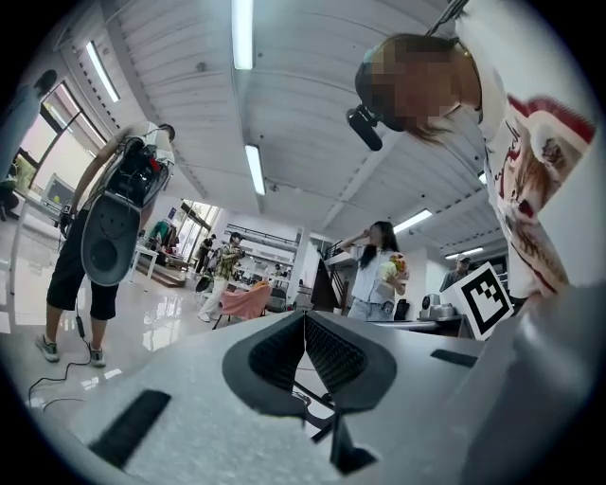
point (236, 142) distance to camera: 2.08 metres
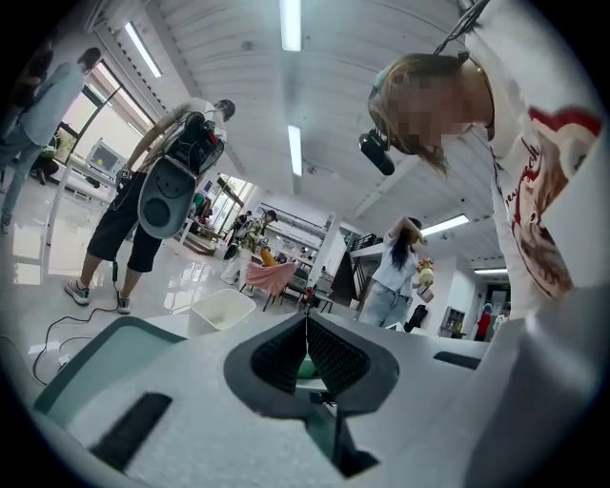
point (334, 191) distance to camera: 3.57 metres
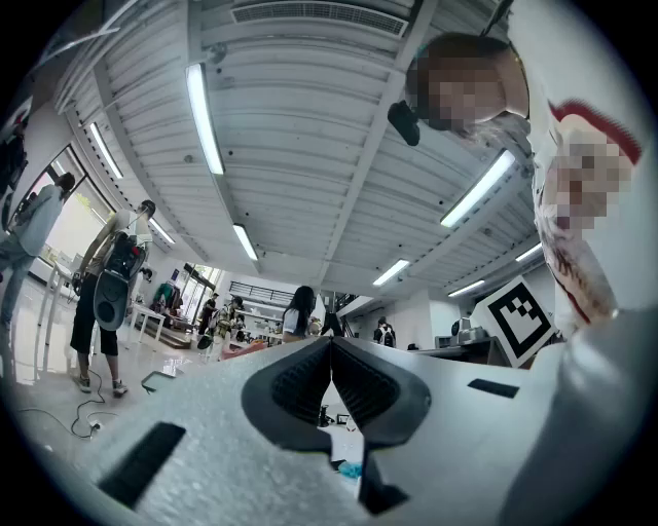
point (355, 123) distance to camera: 1.30 metres
